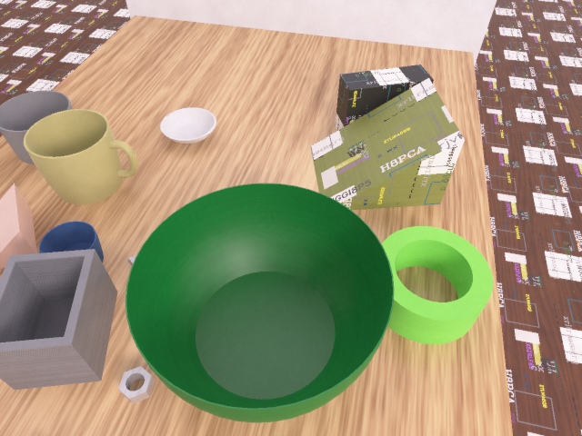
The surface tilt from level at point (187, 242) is 73°.
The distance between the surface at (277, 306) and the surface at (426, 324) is 15 centimeters.
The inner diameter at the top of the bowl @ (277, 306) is 22 centimeters.
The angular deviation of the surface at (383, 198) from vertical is 0°.
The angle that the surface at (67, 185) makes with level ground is 85°.
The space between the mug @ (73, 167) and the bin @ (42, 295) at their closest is 13 centimeters.
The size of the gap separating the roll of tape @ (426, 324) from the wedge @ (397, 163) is 7 centimeters.
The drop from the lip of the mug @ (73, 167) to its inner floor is 8 centimeters.
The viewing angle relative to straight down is 42°.
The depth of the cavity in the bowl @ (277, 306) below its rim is 10 centimeters.
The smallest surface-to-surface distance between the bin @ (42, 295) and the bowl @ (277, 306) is 5 centimeters.
